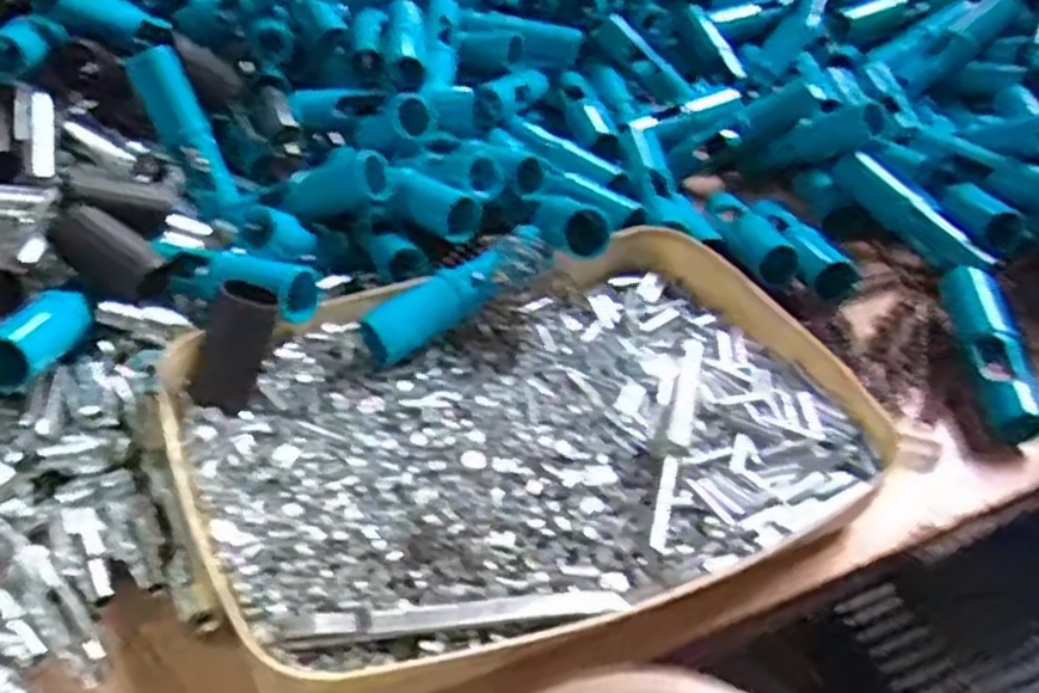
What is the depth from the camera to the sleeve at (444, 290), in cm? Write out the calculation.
Edges: (365, 347), (543, 240)
Actual span parallel to the image plane ≈ 11.2 cm
Span in the image = sqrt((543 - 365)^2 + (347 - 240)^2) = 208 px
Focal length ≈ 910 px
Distance from the camera = focal length * actual span / span in the image = 910 * 11.2 / 208 = 49.0 cm
